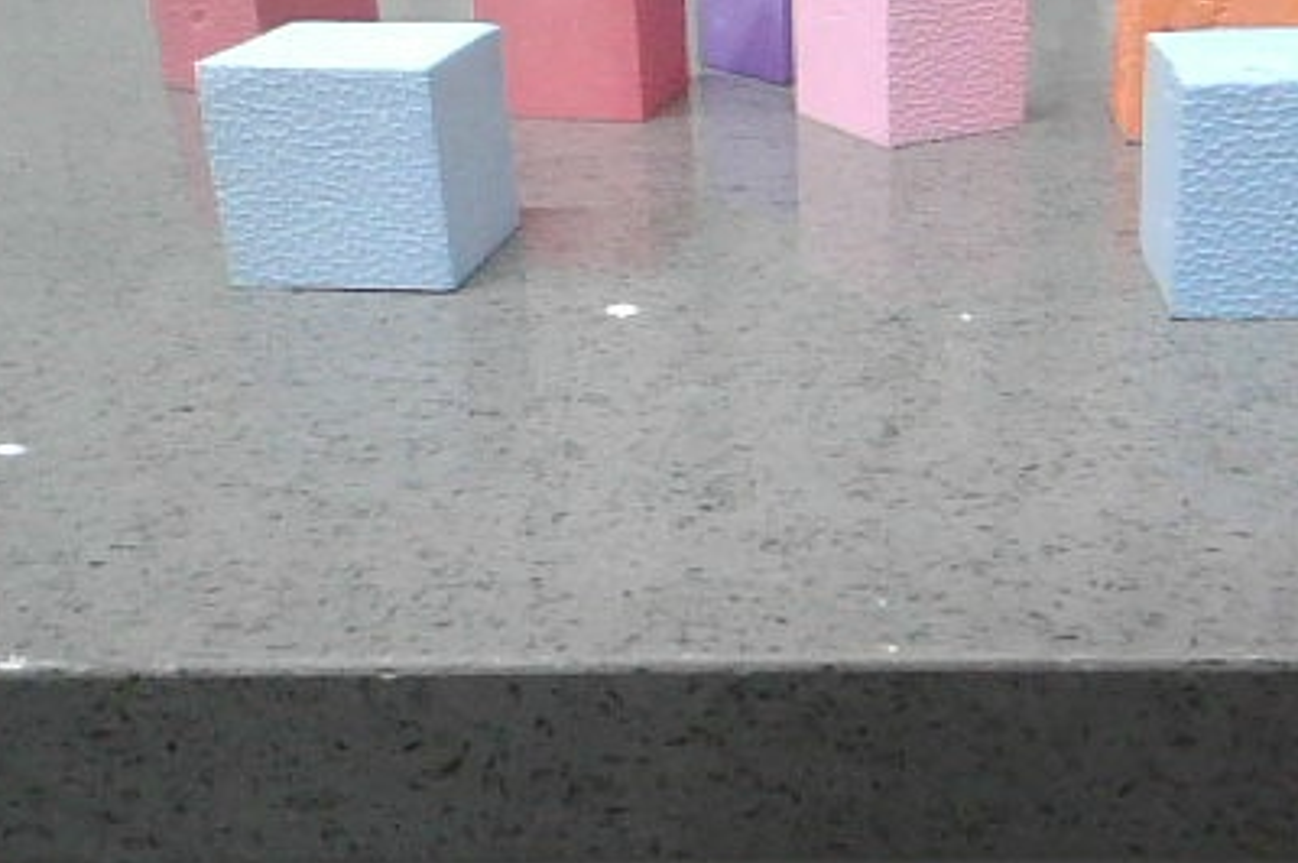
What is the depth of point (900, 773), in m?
0.26
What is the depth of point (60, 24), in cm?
84.9
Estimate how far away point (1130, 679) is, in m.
0.26
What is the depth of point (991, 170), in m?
0.57
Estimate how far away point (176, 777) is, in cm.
26.3
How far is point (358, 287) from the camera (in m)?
0.41
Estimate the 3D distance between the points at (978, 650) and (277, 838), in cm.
12.2
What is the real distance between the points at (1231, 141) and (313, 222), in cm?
23.1
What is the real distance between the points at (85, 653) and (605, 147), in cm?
35.6
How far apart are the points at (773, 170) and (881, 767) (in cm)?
43.2
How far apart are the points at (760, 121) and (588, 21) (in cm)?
10.3
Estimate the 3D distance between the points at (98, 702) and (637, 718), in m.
0.09
